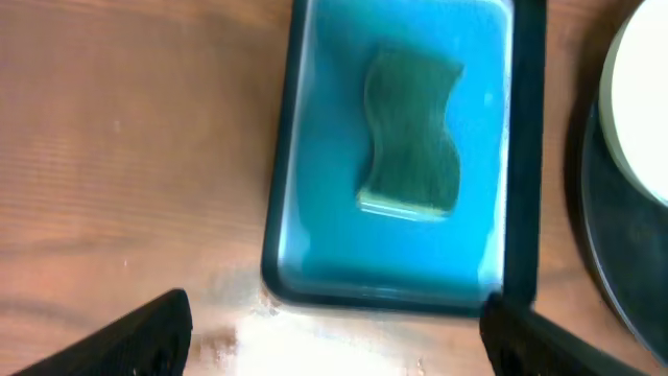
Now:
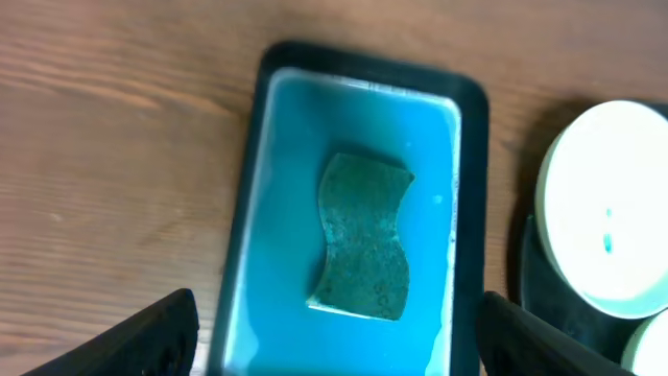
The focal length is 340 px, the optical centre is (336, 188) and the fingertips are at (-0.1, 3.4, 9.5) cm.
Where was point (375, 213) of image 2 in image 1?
[422, 110]
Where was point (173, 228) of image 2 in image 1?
[223, 132]
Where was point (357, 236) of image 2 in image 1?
[405, 132]
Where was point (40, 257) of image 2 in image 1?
[105, 167]
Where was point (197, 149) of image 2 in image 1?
[242, 55]
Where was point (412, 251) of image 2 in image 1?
[463, 147]
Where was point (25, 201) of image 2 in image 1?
[87, 115]
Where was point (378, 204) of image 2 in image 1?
[425, 100]
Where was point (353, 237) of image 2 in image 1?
[400, 134]
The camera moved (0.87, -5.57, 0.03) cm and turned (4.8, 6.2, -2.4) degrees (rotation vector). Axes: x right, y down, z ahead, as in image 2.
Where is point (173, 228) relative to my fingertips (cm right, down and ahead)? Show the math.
Match in image 1: (223, 132)
Lens distortion: small
Without the rotation = (223, 132) rotated by (-4.8, -6.2, 2.4) degrees = (184, 154)
Shift in y = 154 - 228 = -74 px
Pixels from centre = 154 - 188 = -34 px
Depth = (focal length * move down - pixels from centre * move ahead) / shift = (340 * (-5.57) - (-34) * 0.03) / (-74) = (-1893.8 - (-1.02)) / (-74) = -1892.78 / (-74) = 25.6 cm
Right of the camera = (x - centre x) * depth / focal length = (173 - 336) * 25.6 / 340 = -12.3 cm
Down from the camera = (y - centre y) * depth / focal length = (228 - 188) * 25.6 / 340 = 3.0 cm
Offset = (right, down, depth) - fingertips = (-12.3, 3.0, 25.6) - (-0.1, 3.4, 9.5) = (-12.2, -0.4, 16.1) cm
Between the fingers? no
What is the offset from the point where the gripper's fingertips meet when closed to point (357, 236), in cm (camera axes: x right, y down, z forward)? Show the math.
Match in image 1: (405, 132)
Lens distortion: small
Without the rotation = (405, 132) rotated by (-4.8, -6.2, 2.4) degrees = (369, 164)
Shift in y = 164 - 236 = -72 px
Pixels from centre = 164 - 188 = -24 px
Depth = (focal length * move down - pixels from centre * move ahead) / shift = (340 * (-5.57) - (-24) * 0.03) / (-72) = (-1893.8 - (-0.72)) / (-72) = -1893.08 / (-72) = 26.3 cm
Right of the camera = (x - centre x) * depth / focal length = (357 - 336) * 26.3 / 340 = 1.6 cm
Down from the camera = (y - centre y) * depth / focal length = (236 - 188) * 26.3 / 340 = 3.7 cm
Offset = (right, down, depth) - fingertips = (1.6, 3.7, 26.3) - (-0.1, 3.4, 9.5) = (1.7, 0.3, 16.8) cm
Between the fingers? no
